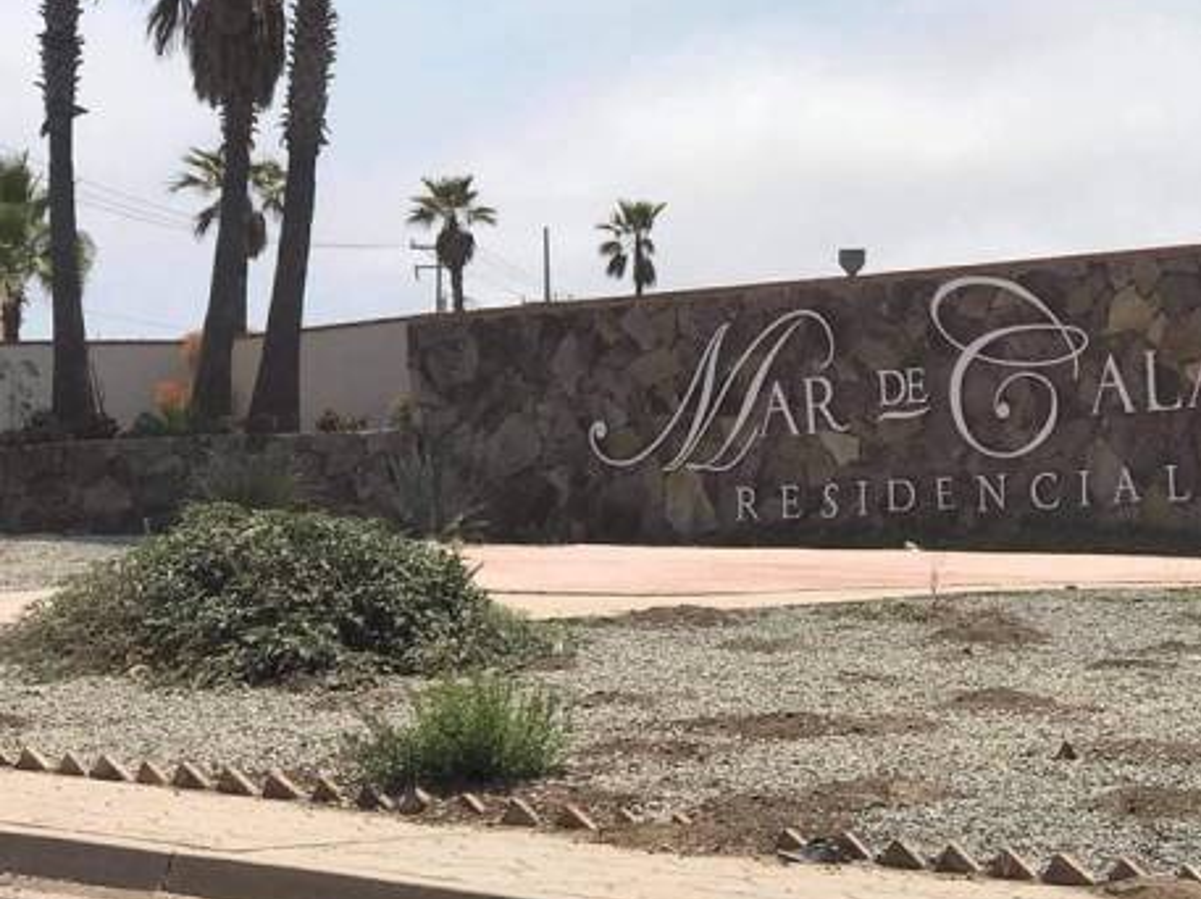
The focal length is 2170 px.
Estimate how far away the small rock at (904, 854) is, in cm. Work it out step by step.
Opposite edges: (876, 857), (926, 863)
Real size: about 19.9 cm
Size in the image = sqrt((926 - 876)^2 + (863 - 857)^2) = 50 px
Depth = focal length * real size / size in the image = 2170 * 19.9 / 50 = 863.7 cm
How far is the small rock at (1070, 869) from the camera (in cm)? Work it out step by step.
Opposite edges: (1040, 877), (1096, 882)
Real size: about 21.6 cm
Size in the image = sqrt((1096 - 1040)^2 + (882 - 877)^2) = 56 px
Depth = focal length * real size / size in the image = 2170 * 21.6 / 56 = 837.0 cm
